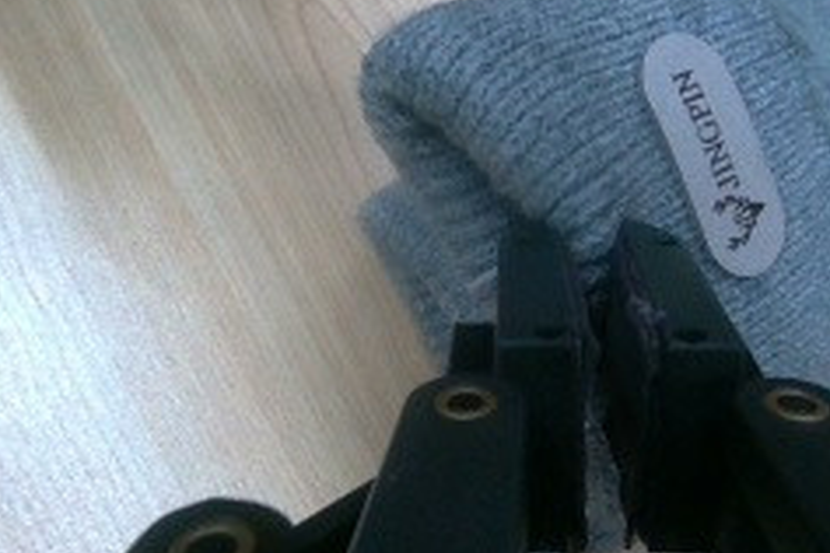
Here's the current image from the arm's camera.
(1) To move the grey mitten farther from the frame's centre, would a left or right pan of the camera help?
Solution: left
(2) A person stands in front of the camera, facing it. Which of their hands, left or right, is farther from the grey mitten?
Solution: right
